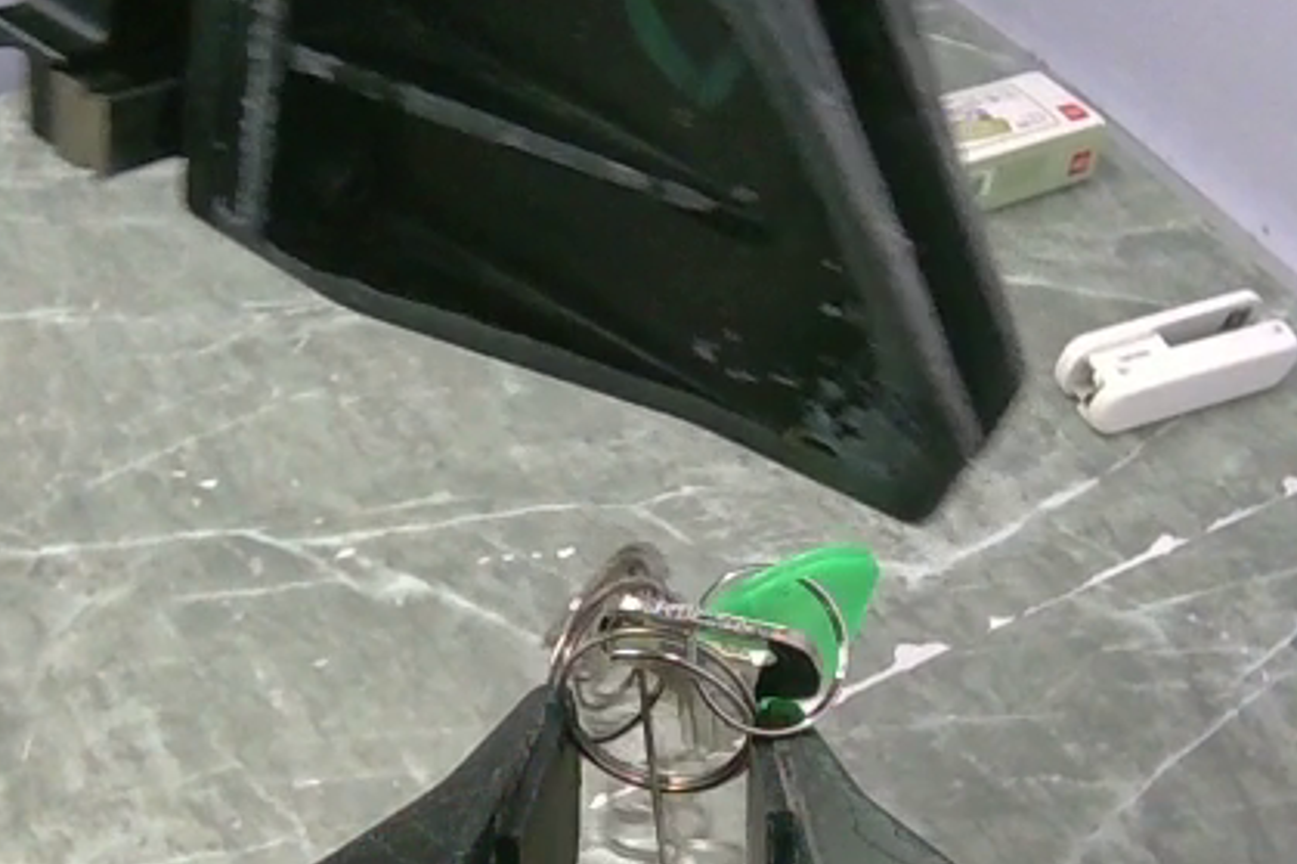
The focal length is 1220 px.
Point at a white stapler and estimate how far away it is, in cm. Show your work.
Pixel: (1165, 363)
Endpoints: (1067, 392), (1290, 329)
Size in the image = sqrt((1290 - 1067)**2 + (392 - 329)**2) = 232 px
Real size ~ 10.4 cm
Distance = focal length * real size / size in the image = 1220 * 10.4 / 232 = 54.7 cm
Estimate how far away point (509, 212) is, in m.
0.119
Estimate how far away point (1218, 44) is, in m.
0.615
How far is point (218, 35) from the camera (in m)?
0.108
